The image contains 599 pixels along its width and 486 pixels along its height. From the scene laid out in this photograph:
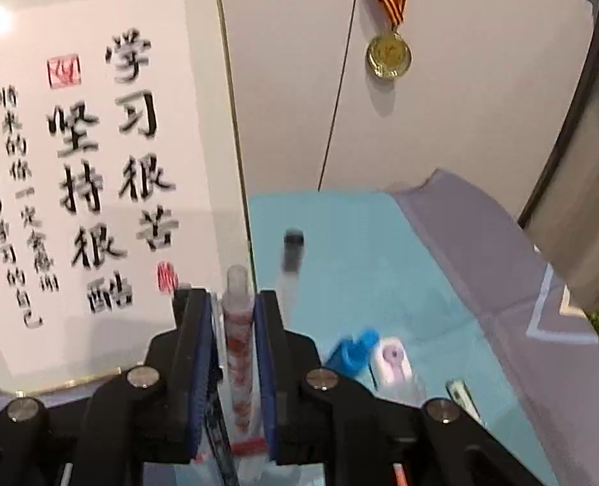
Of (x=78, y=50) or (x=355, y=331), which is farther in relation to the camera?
(x=355, y=331)

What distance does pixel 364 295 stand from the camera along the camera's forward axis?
0.320 meters

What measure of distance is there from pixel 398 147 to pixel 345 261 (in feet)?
1.161

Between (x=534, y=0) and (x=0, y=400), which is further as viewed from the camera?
(x=534, y=0)

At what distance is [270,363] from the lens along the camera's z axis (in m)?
0.089

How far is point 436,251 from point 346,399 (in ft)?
1.067

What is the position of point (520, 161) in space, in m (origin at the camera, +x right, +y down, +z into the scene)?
(0.476, -0.156, 0.731)

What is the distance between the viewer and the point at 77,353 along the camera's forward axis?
0.681ft

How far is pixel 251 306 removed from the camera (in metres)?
0.118

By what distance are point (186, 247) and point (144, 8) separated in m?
0.142

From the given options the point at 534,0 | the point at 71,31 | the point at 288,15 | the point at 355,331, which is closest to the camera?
the point at 71,31

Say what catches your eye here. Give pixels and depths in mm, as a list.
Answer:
- red-patterned pen (238,349): 117 mm

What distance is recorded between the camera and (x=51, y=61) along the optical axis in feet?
0.511

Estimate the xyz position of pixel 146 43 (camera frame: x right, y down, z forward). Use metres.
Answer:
(-0.080, -0.108, 0.181)

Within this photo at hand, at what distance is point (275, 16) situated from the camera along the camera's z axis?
435 millimetres

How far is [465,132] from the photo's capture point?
640mm

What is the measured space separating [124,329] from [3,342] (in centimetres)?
7.8

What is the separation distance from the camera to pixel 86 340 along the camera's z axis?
20.9 cm
